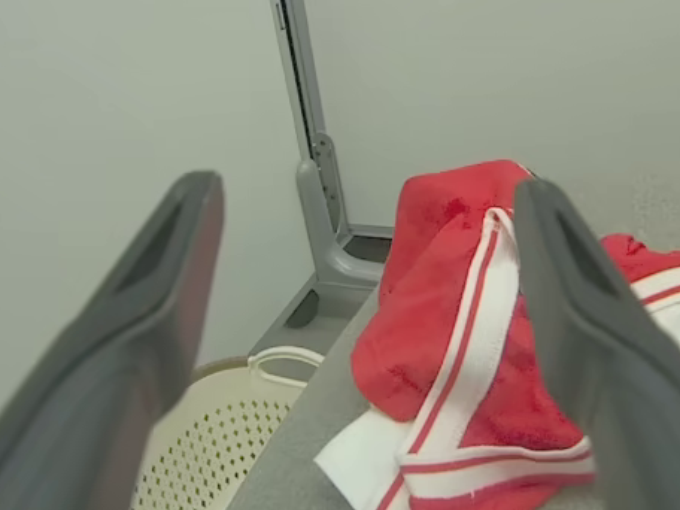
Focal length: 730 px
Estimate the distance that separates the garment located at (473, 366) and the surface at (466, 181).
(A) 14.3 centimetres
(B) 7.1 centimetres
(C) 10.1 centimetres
A
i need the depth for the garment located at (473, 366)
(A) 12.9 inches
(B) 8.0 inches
A
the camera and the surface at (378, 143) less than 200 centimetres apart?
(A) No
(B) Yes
B
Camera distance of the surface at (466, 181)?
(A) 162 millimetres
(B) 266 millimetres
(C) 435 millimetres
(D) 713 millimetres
C
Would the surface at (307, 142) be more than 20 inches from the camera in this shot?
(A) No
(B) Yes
B
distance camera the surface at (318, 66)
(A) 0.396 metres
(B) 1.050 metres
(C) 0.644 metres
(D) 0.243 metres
B
